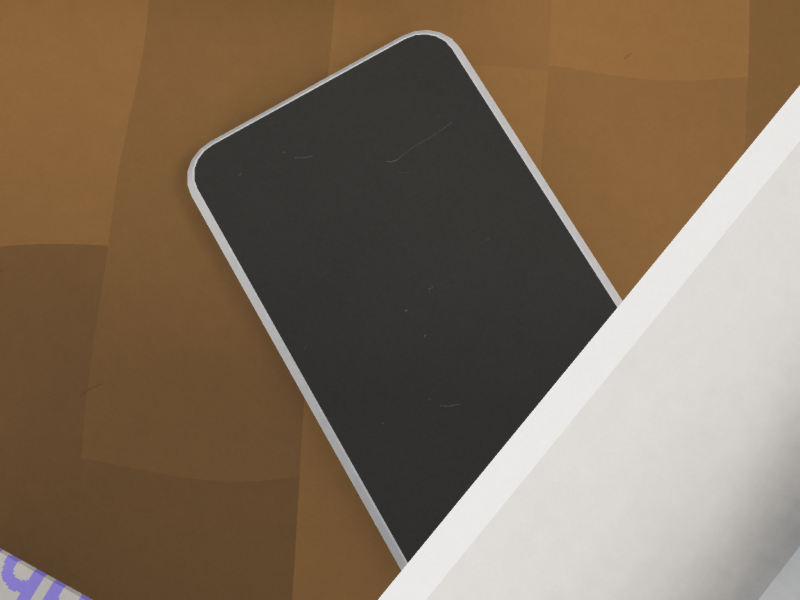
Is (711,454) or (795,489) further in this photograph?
(795,489)

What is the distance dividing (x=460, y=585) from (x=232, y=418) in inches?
9.55

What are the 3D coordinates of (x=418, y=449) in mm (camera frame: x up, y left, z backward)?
(-32, -4, -465)

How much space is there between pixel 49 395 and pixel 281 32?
4.03 inches

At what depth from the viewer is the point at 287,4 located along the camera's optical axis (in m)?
0.52

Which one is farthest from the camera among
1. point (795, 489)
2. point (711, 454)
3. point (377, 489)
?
point (377, 489)

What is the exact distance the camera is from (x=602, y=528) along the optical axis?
0.938 ft

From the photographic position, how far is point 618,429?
0.26m

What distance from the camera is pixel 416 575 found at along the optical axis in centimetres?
23.6

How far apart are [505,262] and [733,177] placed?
230mm

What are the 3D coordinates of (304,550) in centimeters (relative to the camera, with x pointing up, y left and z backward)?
(-5.4, 2.1, -46.9)

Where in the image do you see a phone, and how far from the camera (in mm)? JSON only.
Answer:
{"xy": [404, 271], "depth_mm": 480}

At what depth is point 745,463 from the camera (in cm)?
34.3

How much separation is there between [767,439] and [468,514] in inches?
4.71

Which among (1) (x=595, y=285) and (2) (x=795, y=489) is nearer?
(2) (x=795, y=489)

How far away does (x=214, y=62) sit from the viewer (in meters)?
0.52

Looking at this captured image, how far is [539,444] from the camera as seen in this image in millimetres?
240

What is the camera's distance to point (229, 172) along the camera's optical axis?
0.49 meters
